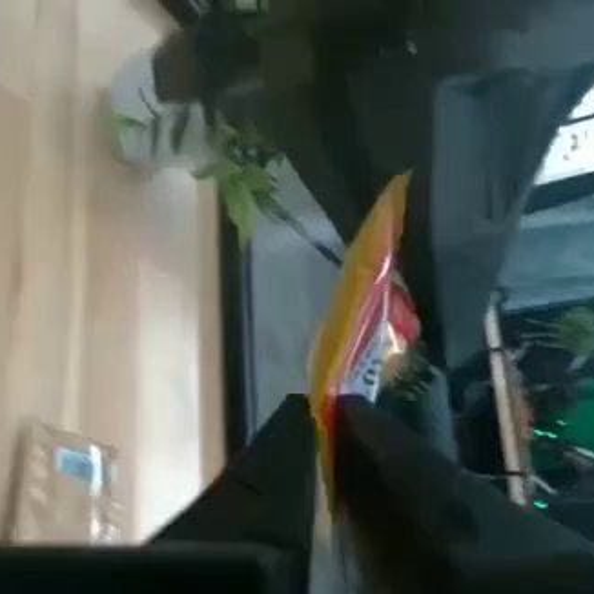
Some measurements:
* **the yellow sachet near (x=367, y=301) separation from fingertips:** 2.6 cm
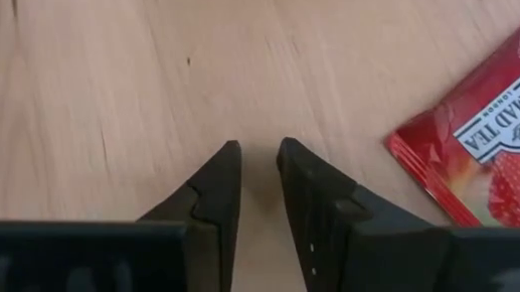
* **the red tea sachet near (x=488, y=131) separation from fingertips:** 6.8 cm
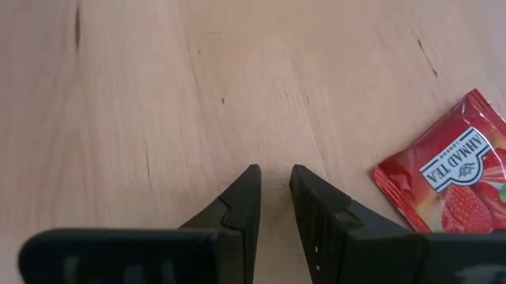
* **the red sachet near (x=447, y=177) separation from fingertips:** 6.9 cm
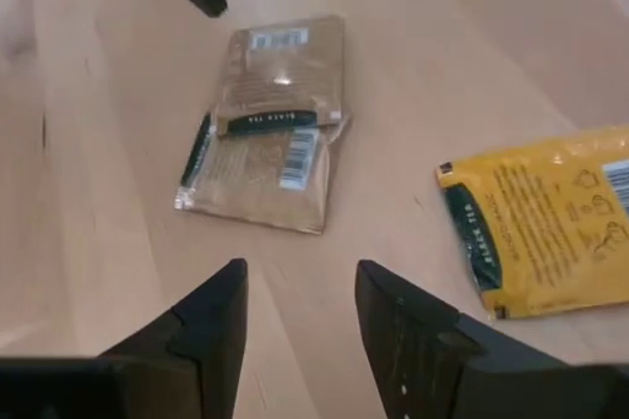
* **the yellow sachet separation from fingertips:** 10.3 cm
